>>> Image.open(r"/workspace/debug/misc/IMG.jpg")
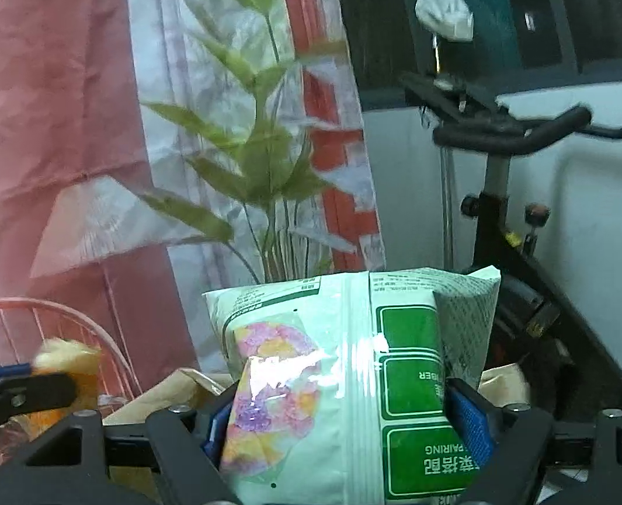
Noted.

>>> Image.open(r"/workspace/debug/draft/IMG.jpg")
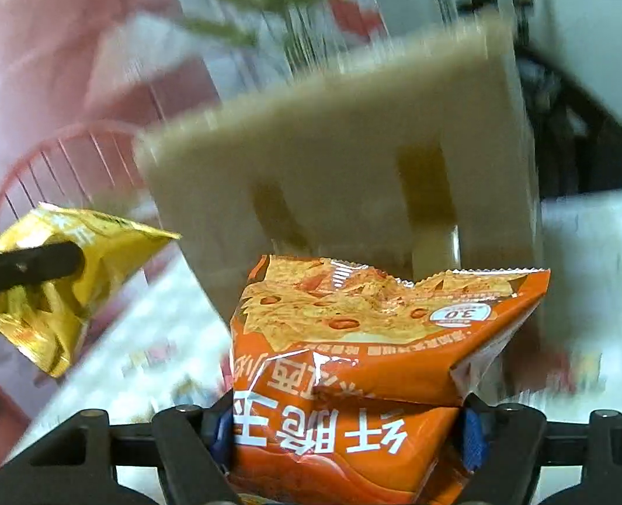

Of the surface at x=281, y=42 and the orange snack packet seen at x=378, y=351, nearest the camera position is the orange snack packet seen at x=378, y=351.
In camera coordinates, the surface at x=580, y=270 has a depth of 33.1 cm.
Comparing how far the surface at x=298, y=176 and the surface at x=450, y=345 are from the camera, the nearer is the surface at x=450, y=345.
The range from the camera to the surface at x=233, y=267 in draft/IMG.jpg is 35.6 cm.
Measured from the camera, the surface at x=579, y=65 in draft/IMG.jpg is 95.1 cm away.
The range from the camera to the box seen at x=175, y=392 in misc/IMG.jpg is 36.8 cm.
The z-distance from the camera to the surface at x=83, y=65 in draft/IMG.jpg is 61.3 cm.
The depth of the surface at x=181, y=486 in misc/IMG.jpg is 6.2 cm.
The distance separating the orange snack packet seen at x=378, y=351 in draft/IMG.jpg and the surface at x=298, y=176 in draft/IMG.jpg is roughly 19.6 cm.
